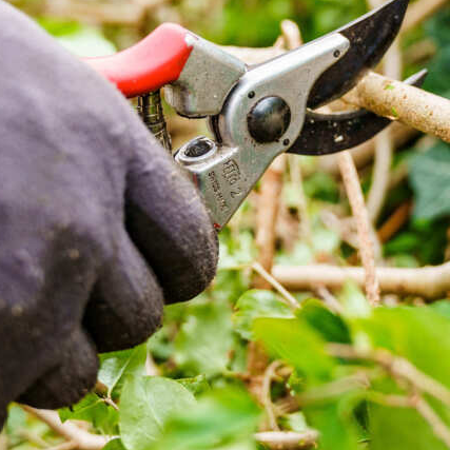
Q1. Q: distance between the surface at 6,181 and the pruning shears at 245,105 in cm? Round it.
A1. The straight-line distance between the surface at 6,181 and the pruning shears at 245,105 is 9 centimetres.

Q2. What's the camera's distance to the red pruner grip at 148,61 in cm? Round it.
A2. The red pruner grip at 148,61 lies at roughly 30 centimetres from the camera.

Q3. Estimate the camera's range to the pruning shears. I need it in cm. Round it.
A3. Measured from the camera, the pruning shears is 31 centimetres away.

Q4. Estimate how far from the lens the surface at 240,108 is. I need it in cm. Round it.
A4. From the viewpoint of this photo, the surface at 240,108 is 31 centimetres away.

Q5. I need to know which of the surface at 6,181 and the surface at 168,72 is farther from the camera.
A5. Of the surface at 6,181 and the surface at 168,72, the one with the larger depth is the surface at 168,72.

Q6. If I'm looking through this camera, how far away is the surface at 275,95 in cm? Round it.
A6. The surface at 275,95 is at a depth of 31 centimetres.

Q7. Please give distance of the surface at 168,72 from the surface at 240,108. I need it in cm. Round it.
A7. Measured in 3D, the distance from the surface at 168,72 to the surface at 240,108 is 3 centimetres.

